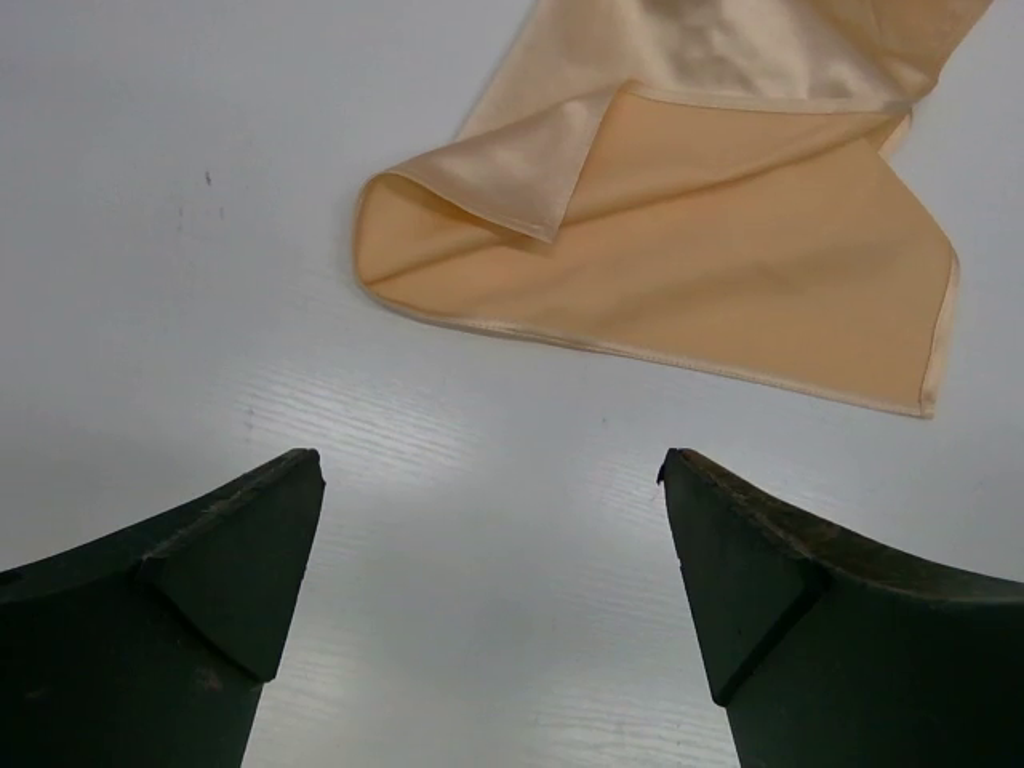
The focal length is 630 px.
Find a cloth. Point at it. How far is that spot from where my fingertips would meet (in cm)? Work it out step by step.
Where the fingertips would meet: at (491, 461), depth ≈ 14.9 cm
Cloth: at (666, 188), depth ≈ 35.3 cm
Forward = object depth - fingertip depth = 35.3 - 14.9 = 20.4 cm
Right of the fingertips ≈ 9.1 cm
Down from the fingertips ≈ -13.2 cm
Straight-line distance = sqrt(forward^2 + right^2 + down^2) = sqrt(20.4^2 + 9.1^2 + (-13.2)^2) = 25.9 cm
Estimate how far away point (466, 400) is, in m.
0.326
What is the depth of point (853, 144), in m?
0.365
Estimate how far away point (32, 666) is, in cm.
6.1
